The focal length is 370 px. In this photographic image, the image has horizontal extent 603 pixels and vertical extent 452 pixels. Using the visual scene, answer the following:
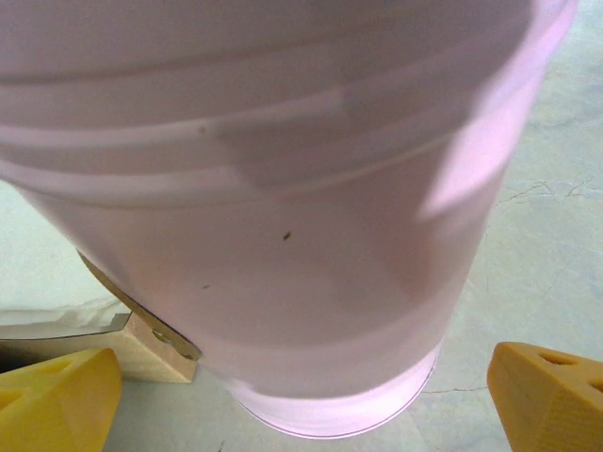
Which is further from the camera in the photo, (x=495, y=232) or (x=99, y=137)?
(x=495, y=232)

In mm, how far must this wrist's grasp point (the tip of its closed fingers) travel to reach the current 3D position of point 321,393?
13

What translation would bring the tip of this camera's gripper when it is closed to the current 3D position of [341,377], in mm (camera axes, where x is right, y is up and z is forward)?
(10, -2, -1)

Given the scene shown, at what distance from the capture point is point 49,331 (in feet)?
0.494

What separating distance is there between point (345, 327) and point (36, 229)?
187mm

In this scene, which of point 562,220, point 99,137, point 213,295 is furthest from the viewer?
point 562,220

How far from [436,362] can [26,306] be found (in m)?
0.176

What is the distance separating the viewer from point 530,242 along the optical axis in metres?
0.183

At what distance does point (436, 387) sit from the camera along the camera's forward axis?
0.484 ft

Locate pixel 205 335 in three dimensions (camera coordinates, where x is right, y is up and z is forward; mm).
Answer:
(-18, -22, 74)

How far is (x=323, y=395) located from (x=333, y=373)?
17mm

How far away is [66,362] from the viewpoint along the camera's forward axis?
82 mm

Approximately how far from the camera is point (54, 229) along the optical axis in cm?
18.6

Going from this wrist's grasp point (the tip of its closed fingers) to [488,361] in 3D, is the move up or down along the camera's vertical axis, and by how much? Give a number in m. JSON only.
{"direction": "down", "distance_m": 0.020}

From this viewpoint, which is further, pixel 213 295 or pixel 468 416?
pixel 468 416

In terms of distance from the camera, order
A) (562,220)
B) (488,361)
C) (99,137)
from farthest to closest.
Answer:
1. (562,220)
2. (488,361)
3. (99,137)

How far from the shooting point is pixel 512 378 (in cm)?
8.4

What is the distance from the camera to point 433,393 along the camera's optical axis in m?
0.147

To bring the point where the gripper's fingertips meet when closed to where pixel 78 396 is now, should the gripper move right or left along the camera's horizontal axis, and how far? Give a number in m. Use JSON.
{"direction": "left", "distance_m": 0.048}

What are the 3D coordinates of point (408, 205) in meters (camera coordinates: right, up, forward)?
(0.015, 0.003, 0.051)

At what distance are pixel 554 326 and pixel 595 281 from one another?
1.28 inches

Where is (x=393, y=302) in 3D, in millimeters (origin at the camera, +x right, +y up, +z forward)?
(18, -14, 68)

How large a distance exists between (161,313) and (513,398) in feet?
0.263

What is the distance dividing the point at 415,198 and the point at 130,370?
0.147m

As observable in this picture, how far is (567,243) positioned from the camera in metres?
0.180

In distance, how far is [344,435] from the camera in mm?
140

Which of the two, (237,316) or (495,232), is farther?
(495,232)
